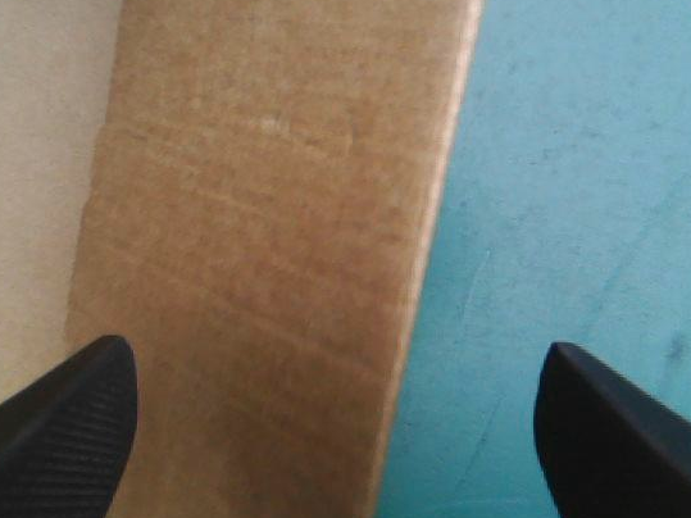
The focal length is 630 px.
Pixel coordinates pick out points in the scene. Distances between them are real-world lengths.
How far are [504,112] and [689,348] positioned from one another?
10.4 cm

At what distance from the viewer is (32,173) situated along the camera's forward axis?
213mm

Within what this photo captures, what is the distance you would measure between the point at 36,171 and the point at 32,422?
150mm

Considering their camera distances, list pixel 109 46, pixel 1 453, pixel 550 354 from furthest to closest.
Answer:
pixel 109 46 → pixel 550 354 → pixel 1 453

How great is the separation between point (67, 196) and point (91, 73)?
1.67 inches

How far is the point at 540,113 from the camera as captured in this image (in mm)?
214

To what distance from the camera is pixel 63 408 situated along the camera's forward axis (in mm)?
93

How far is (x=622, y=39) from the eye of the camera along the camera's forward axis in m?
0.210

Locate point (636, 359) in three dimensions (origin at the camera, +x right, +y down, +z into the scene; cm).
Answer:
(10.1, 3.5, 22.7)

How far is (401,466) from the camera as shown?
23.2cm

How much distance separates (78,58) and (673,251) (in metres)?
0.211

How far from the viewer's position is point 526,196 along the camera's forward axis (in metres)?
0.218

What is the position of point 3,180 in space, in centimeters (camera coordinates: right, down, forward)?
(-11.7, -2.7, 21.4)

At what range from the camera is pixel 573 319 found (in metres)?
0.224

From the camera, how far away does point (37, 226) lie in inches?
8.52

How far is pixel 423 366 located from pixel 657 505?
0.142 meters

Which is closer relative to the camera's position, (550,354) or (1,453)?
(1,453)

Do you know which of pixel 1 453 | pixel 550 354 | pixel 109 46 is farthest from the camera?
pixel 109 46

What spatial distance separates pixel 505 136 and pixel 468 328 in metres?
0.068

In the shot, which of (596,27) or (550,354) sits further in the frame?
(596,27)

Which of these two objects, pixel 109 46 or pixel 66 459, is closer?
pixel 66 459

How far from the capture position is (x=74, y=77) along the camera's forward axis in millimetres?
208

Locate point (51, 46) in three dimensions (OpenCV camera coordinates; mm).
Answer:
(-98, -71, 207)
